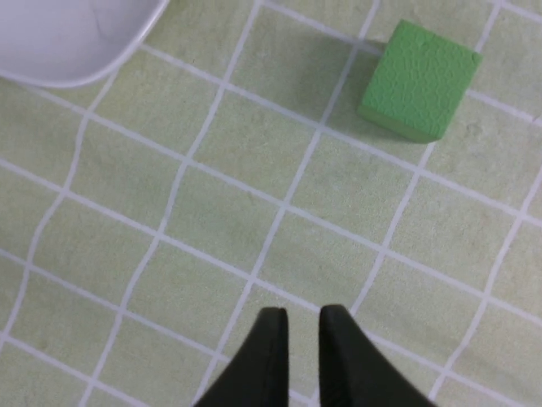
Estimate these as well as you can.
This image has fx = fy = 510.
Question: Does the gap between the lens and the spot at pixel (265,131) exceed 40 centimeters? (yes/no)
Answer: No

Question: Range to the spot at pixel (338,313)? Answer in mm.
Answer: 110

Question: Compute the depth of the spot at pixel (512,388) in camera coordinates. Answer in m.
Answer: 0.233

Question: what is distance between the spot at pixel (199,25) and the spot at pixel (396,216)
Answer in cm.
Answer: 12.7

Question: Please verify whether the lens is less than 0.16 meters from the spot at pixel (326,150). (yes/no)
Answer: No

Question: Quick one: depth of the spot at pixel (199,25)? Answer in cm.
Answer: 24.2

